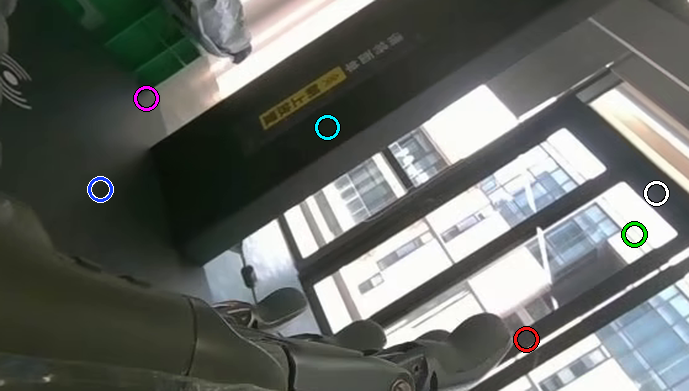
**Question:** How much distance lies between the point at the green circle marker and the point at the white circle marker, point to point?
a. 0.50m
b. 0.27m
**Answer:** b

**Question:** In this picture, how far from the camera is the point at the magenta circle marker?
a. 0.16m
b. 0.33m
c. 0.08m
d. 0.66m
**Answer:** d

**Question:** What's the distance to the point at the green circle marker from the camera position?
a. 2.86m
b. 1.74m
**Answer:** a

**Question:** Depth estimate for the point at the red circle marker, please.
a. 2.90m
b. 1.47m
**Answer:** a

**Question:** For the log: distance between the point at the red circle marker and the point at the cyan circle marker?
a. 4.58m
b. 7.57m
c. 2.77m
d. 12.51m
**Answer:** c

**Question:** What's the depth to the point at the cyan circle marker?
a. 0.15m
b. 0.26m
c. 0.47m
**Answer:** c

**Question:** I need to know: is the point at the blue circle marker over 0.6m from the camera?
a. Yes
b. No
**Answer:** b

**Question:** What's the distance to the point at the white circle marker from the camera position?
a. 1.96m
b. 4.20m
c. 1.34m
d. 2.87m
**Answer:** d

